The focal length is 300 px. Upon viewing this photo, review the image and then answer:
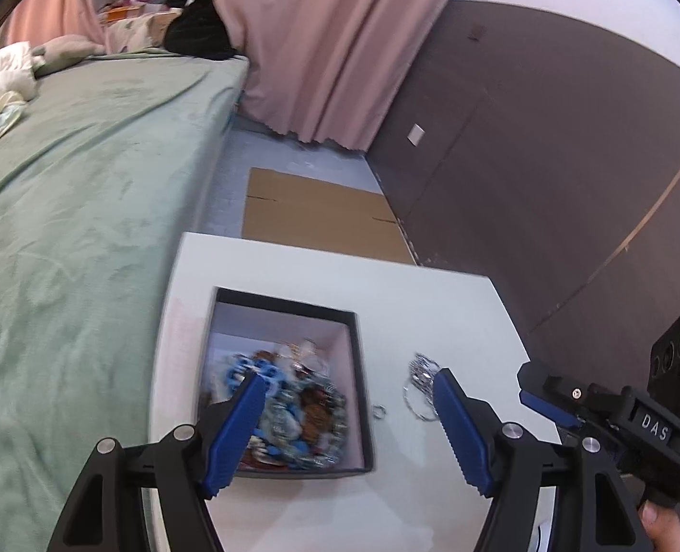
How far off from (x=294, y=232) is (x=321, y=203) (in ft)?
0.84

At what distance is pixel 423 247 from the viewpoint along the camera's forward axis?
117.6 cm

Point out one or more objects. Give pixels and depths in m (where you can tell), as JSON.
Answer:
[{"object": "dark wall panel", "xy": [566, 159], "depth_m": 0.590}, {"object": "green cover", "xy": [71, 197]}, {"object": "black open box", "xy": [361, 376], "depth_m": 0.193}, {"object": "white table", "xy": [397, 284], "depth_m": 0.358}, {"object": "small silver ring", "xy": [379, 410]}]

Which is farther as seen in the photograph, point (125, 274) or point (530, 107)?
point (530, 107)

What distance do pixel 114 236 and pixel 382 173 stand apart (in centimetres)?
148.1

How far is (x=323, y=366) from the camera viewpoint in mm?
221

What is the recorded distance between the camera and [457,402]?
0.09m

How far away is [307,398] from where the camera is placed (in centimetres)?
20.0

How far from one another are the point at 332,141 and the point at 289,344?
1.80 m

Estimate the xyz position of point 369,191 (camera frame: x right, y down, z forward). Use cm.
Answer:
(14.9, -43.8, 148.3)

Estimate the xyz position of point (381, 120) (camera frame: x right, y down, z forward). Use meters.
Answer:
(0.234, -0.910, 1.540)

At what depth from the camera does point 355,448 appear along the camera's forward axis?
0.17 m

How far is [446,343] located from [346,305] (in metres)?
0.13

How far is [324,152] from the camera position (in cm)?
162.8

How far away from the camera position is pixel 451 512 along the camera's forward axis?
0.18 m

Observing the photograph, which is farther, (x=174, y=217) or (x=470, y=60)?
(x=470, y=60)

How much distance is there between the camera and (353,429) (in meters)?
0.17

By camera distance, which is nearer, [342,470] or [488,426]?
[488,426]
